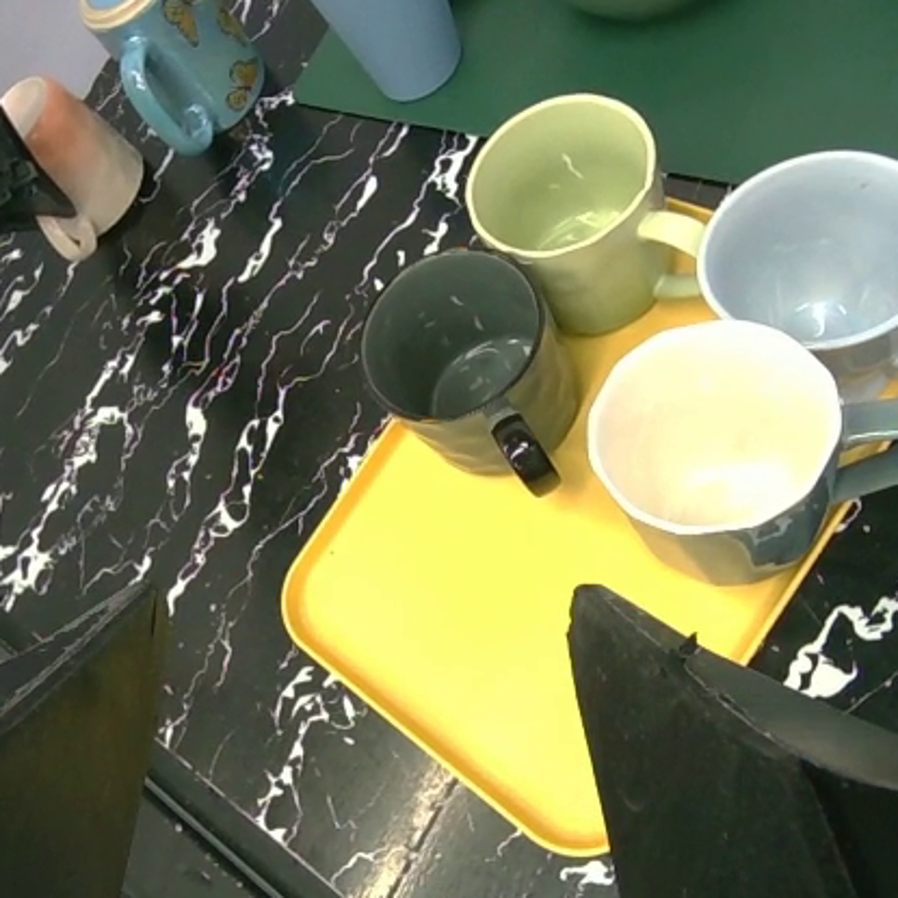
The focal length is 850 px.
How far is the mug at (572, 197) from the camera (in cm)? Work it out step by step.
Physical size ≈ 11.3 cm
Endpoints: (524, 113), (639, 314)
Size in pixels = √((639 - 524)² + (314 - 113)²) = 232 px
Depth = focal length × physical size / size in pixels = 850 × 11.3 / 232 = 41.4 cm
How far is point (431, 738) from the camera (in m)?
0.414
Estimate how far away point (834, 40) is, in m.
0.447
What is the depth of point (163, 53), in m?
0.571
